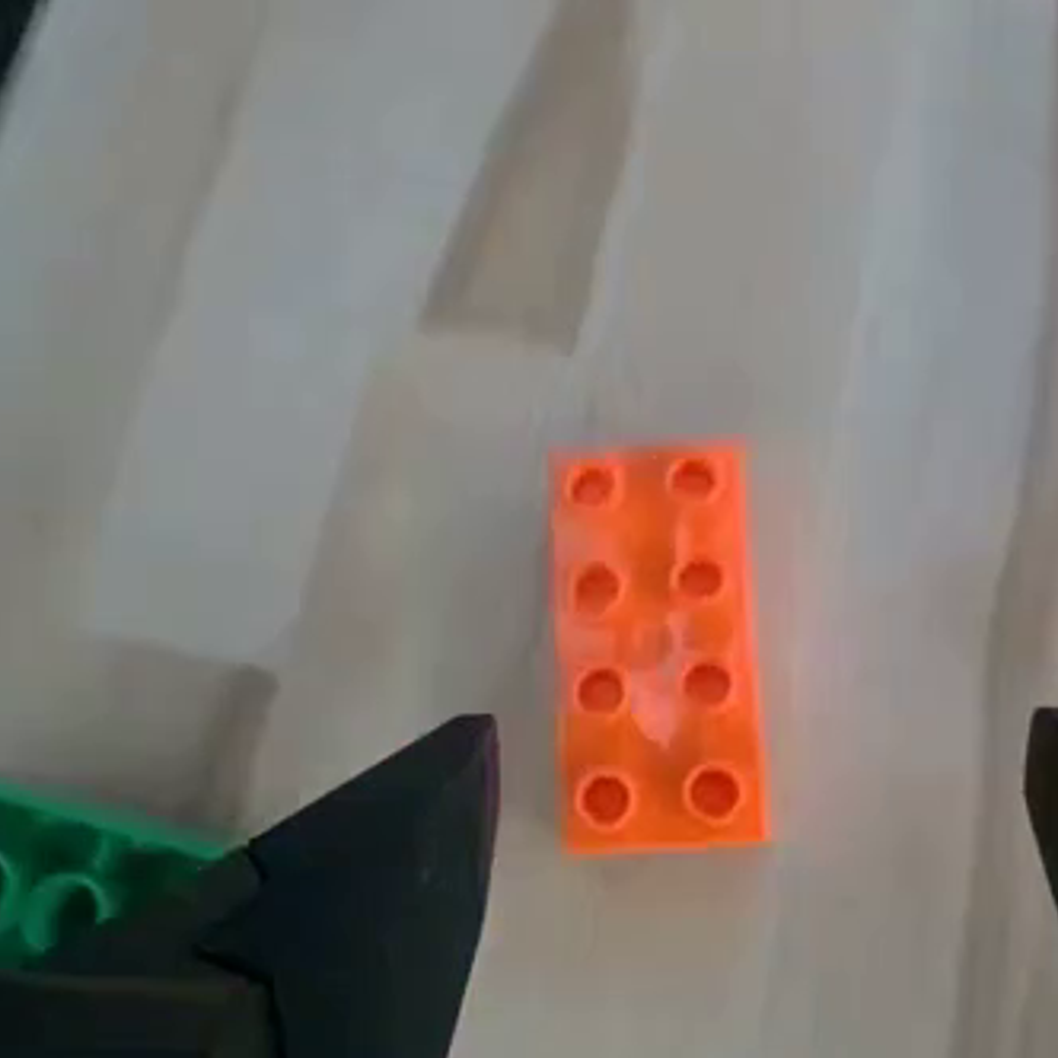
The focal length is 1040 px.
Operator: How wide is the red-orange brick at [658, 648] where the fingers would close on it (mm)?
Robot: Maybe 32 mm.
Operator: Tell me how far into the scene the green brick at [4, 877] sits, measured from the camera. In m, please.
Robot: That's 0.158 m.
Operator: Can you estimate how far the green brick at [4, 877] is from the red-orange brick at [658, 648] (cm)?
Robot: Just about 10.7 cm.
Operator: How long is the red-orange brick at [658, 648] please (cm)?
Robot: 6.2 cm.
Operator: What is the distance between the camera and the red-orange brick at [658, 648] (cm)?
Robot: Maybe 16.1 cm.
